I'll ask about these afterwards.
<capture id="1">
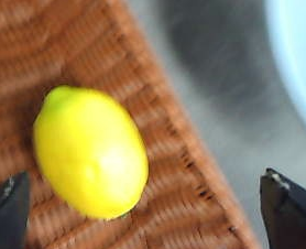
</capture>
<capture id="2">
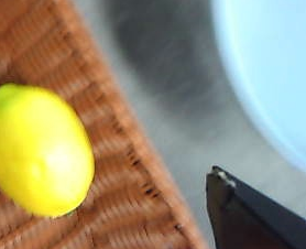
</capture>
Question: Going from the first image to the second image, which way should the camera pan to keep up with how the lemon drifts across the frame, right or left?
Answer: left

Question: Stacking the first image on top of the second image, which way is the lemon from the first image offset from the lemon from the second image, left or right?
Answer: right

